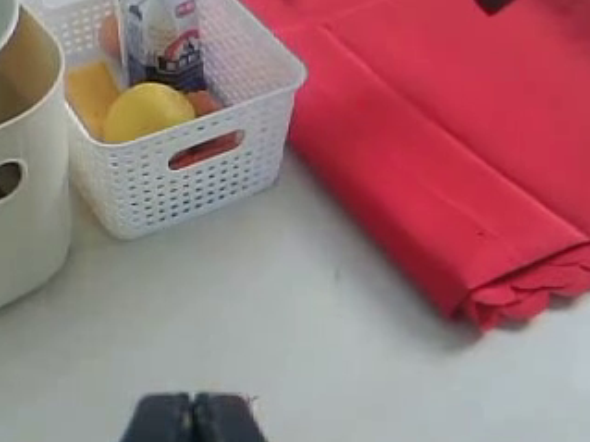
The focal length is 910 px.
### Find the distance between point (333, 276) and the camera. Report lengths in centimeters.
around 56.4 centimeters

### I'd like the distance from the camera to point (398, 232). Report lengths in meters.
around 0.570 meters

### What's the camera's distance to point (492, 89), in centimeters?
around 69.2 centimeters

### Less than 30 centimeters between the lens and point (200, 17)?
no

